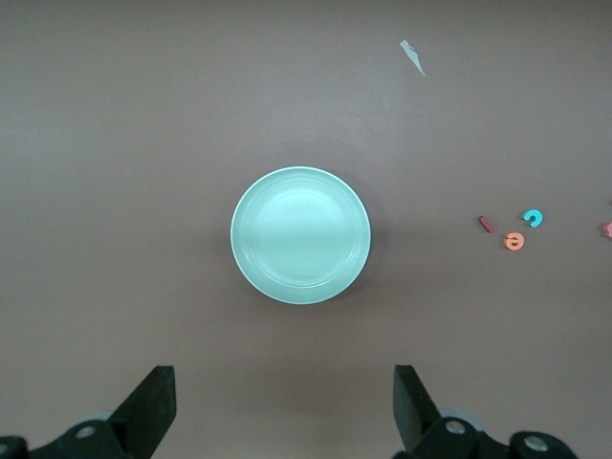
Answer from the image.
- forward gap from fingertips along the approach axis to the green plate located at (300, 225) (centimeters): 38
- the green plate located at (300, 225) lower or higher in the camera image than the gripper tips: higher
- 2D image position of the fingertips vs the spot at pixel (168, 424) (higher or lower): higher
